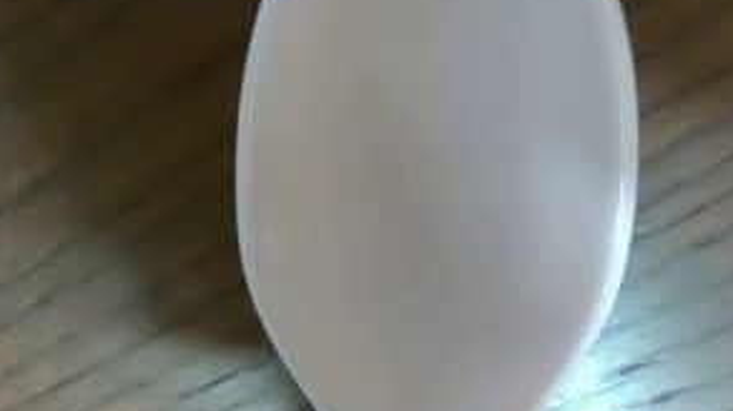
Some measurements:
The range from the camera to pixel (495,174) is 6.9 cm.
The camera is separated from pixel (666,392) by 8.4 cm.
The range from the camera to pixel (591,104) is 6.6 cm.
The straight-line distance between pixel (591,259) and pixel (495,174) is 1.2 cm.
